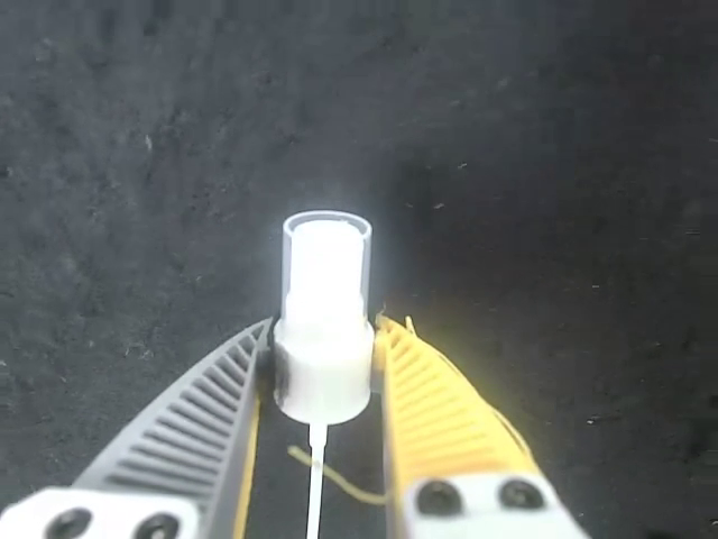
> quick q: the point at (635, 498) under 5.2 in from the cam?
Nope
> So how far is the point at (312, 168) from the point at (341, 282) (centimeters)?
4.9
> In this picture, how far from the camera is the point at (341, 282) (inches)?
4.4
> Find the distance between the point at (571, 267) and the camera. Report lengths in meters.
0.164
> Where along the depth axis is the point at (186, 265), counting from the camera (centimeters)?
16.1
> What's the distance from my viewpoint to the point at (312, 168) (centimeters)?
14.8
